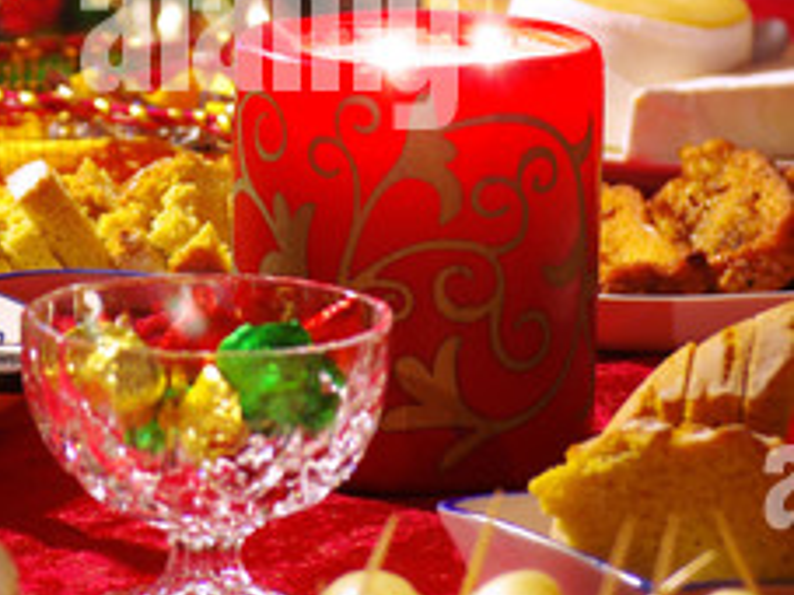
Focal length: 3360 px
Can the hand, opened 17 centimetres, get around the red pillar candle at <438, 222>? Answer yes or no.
yes
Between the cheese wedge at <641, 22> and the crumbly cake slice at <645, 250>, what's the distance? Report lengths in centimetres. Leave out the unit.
16.3
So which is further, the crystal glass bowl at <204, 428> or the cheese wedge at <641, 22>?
cheese wedge
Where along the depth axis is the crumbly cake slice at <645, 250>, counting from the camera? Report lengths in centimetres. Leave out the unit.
103.3
